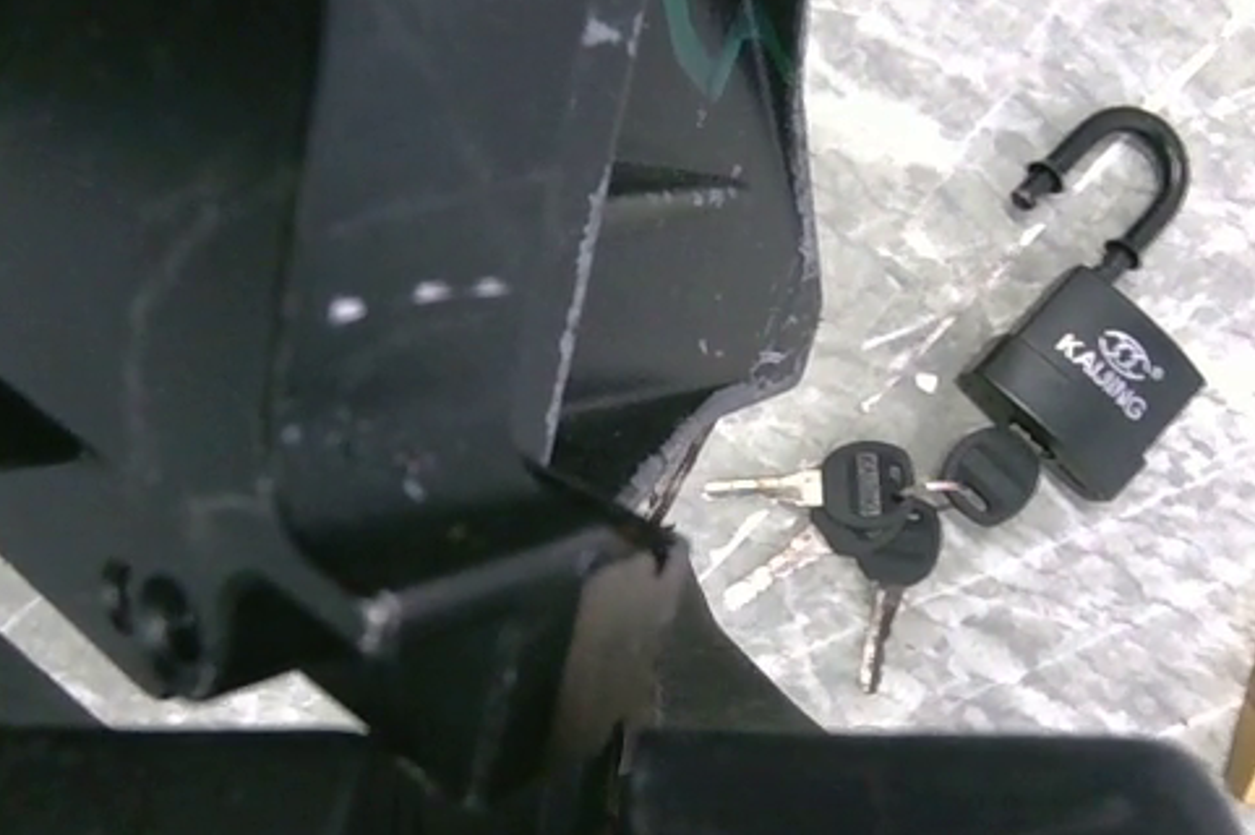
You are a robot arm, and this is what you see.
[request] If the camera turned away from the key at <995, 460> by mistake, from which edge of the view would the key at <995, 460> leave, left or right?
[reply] right
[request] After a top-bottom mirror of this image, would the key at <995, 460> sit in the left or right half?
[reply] right
